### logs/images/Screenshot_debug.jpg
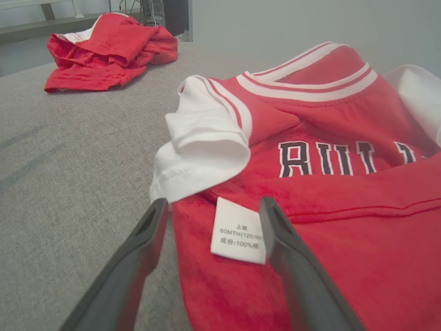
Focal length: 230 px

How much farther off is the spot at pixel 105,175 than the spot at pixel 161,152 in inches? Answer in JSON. {"result_in": 1.7}
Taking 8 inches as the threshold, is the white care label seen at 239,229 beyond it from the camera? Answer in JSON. {"result": false}
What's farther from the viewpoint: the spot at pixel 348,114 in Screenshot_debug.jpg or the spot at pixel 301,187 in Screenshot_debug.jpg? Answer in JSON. {"result": "spot at pixel 348,114 in Screenshot_debug.jpg"}
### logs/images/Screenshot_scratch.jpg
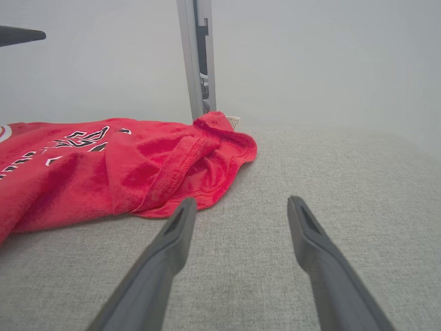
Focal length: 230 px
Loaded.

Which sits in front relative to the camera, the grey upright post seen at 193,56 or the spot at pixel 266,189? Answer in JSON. {"result": "spot at pixel 266,189"}
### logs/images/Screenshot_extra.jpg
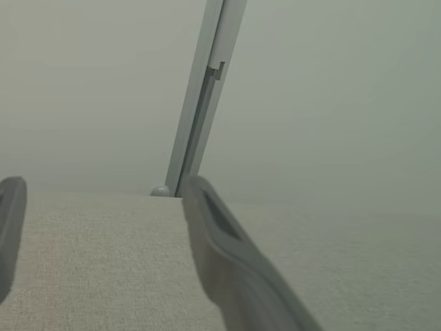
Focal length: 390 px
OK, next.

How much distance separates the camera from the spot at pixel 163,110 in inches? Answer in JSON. {"result_in": 28.2}
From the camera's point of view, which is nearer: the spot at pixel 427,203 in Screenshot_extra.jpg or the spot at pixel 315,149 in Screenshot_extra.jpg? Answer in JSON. {"result": "spot at pixel 315,149 in Screenshot_extra.jpg"}
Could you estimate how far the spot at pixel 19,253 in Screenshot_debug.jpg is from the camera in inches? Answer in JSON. {"result_in": 4.8}
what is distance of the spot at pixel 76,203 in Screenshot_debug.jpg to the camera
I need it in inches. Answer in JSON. {"result_in": 5.7}
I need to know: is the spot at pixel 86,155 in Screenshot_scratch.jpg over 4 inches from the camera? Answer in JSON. {"result": true}
